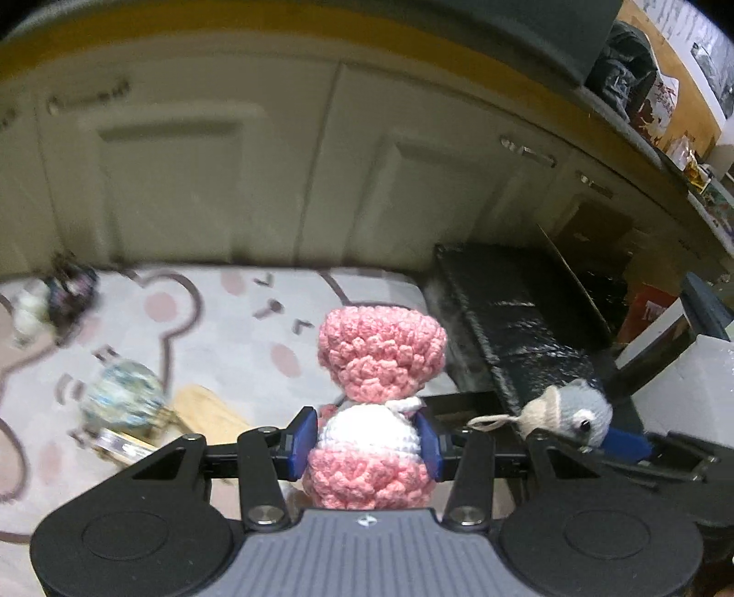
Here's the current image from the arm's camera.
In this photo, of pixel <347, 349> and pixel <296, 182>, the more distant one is pixel <296, 182>.
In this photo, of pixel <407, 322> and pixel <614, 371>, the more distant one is pixel <614, 371>.
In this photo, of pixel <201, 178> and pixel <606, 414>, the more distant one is pixel <201, 178>.
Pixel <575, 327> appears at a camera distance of 44.2 cm.
